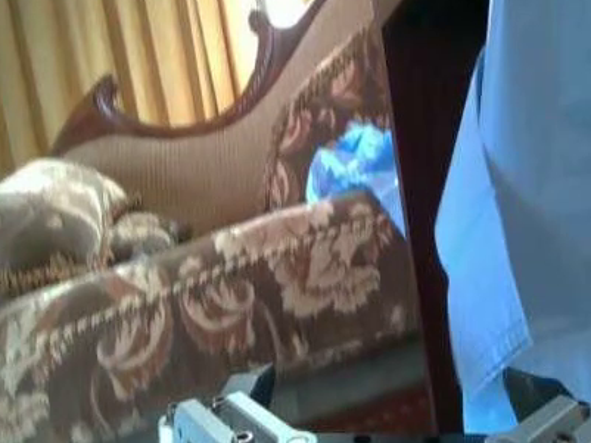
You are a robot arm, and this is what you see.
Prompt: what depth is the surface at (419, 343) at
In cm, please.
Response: It's about 97.8 cm away.

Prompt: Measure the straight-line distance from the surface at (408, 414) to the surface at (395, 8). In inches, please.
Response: ~27.1 in

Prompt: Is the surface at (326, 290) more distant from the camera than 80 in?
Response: no

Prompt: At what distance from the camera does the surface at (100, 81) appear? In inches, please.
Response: The surface at (100, 81) sits about 73.9 in away.

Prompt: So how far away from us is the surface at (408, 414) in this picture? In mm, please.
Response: The camera is 980 mm from the surface at (408, 414).

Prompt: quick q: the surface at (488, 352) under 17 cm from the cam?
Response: no

